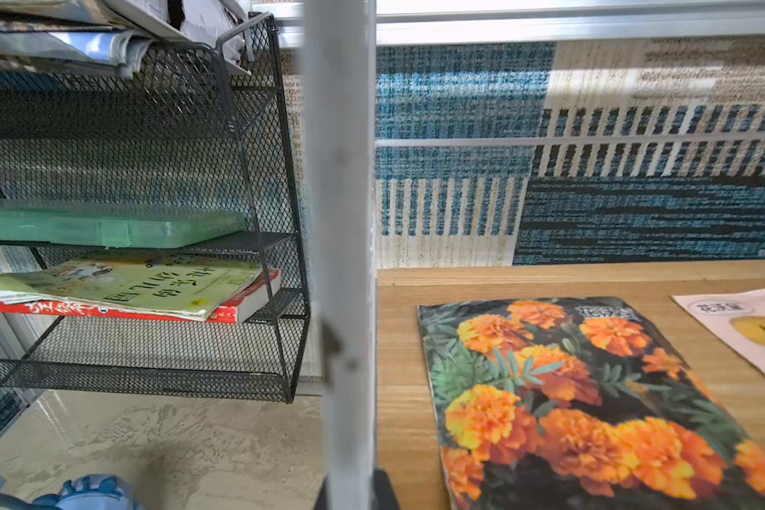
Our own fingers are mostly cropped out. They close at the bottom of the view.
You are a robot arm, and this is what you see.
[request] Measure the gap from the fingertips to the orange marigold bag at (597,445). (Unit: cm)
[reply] About 8.3 cm.
